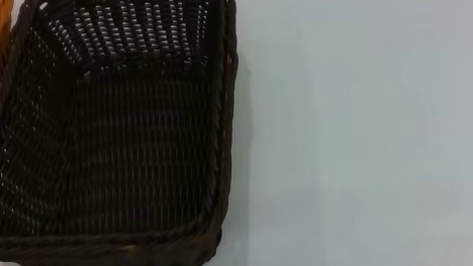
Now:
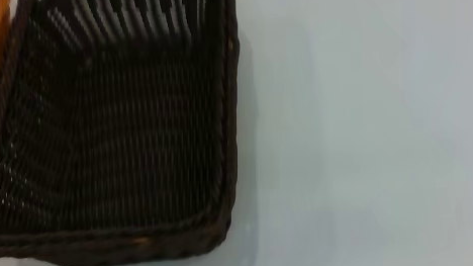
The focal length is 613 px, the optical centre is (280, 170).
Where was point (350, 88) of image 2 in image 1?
[346, 110]
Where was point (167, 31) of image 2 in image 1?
[166, 47]
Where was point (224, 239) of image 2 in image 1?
[214, 254]
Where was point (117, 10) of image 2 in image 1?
[118, 24]
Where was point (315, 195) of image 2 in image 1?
[308, 213]
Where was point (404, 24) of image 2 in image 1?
[401, 51]
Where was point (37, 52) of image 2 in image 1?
[36, 60]
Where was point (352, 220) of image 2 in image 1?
[343, 240]
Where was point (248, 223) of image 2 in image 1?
[239, 238]
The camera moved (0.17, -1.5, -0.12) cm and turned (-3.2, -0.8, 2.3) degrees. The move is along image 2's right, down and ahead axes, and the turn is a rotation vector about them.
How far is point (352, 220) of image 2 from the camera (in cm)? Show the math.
In image 1: (343, 240)
Lens distortion: small
Without the rotation = (343, 240) rotated by (3.2, 0.8, -2.3) degrees = (353, 203)
Disparity in y = 203 - 220 = -17 px
Pixels from centre = 203 - 170 = 33 px
Depth = (focal length * move down - pixels from centre * move ahead) / disparity = (613 * (-1.5) - 33 * (-0.12)) / (-17) = (-919.5 - (-3.96)) / (-17) = -915.54 / (-17) = 53.9 cm
